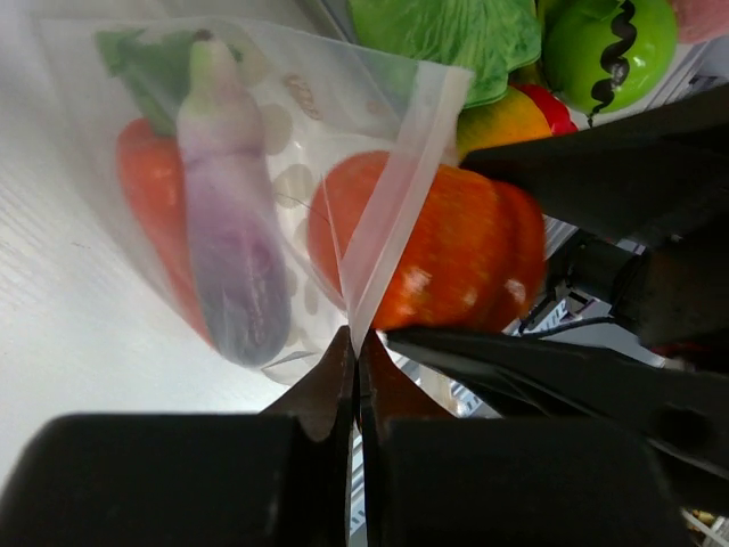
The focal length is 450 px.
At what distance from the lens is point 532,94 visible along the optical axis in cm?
29.7

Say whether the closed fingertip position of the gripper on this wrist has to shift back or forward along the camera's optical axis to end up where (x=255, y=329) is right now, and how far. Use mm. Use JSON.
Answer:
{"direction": "forward", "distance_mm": 73}

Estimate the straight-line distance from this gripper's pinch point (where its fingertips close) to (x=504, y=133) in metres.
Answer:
0.160

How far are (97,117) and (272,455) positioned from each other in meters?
0.246

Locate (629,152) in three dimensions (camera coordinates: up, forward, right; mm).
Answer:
(36, 125, 75)

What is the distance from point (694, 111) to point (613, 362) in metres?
0.072

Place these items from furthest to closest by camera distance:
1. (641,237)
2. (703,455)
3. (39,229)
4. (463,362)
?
1. (39,229)
2. (641,237)
3. (463,362)
4. (703,455)

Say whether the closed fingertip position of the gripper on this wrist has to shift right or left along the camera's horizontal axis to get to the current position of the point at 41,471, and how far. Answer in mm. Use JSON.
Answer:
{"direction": "left", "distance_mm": 21}

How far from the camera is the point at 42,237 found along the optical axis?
0.745 feet

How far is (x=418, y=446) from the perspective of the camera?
0.033m

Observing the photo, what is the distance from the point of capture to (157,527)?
0.029m

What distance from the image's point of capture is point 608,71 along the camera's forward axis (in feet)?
0.957

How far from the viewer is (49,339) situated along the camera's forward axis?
0.248 m

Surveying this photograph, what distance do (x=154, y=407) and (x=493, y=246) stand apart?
27.1 cm

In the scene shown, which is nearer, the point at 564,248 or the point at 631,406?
the point at 631,406

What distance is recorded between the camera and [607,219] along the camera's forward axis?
155 mm

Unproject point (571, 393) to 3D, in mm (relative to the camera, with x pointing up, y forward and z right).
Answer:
(-26, 100, 46)

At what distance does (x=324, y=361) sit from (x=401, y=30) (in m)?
0.148

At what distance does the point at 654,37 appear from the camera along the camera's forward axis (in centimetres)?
28.5

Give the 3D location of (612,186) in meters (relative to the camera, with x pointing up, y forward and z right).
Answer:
(0.029, 0.139, 0.078)

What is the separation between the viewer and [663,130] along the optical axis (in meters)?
0.117

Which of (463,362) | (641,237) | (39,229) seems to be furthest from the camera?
(39,229)

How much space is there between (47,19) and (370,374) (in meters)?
0.219

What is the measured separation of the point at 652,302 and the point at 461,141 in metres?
0.143

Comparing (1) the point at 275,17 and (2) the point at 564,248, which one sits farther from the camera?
(2) the point at 564,248

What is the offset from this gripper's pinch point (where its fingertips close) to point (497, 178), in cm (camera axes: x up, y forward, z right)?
(5.4, 0.6, 4.8)
